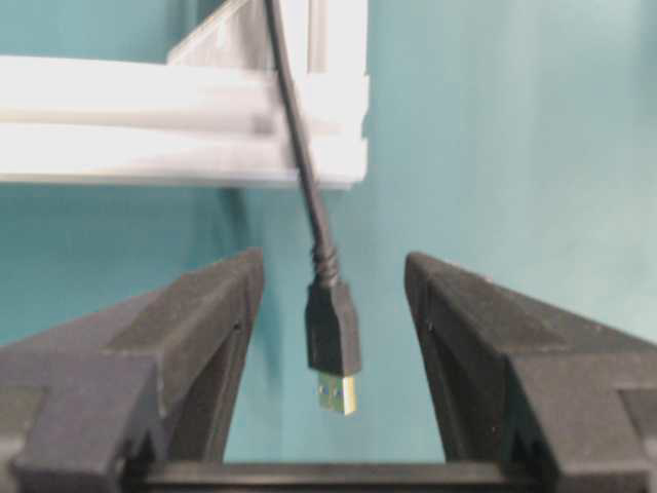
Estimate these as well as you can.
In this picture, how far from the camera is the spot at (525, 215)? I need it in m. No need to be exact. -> 0.23
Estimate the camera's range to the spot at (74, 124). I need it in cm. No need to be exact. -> 19
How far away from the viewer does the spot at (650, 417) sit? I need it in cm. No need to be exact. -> 7
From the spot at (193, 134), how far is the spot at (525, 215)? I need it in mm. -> 121
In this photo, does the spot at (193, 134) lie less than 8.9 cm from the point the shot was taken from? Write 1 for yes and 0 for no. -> 0
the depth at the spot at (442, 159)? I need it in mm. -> 229
